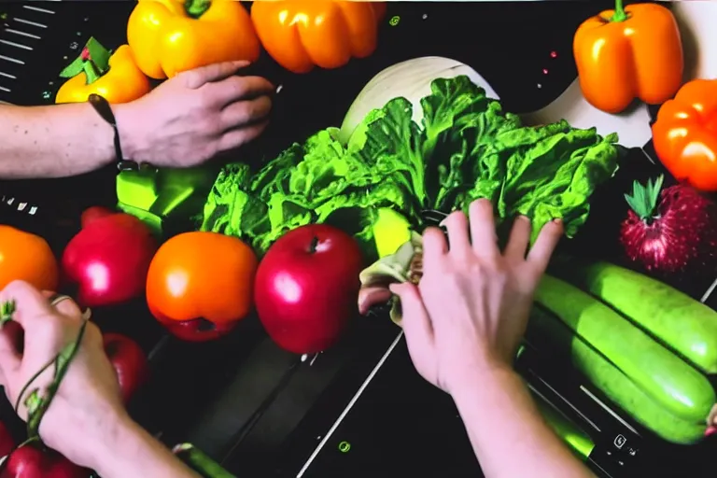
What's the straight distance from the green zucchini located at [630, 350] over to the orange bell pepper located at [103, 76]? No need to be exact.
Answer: That's roughly 19 inches.
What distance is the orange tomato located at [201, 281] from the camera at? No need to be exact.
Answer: About 31 inches.
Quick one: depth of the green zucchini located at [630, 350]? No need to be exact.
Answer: 29 inches from the camera.
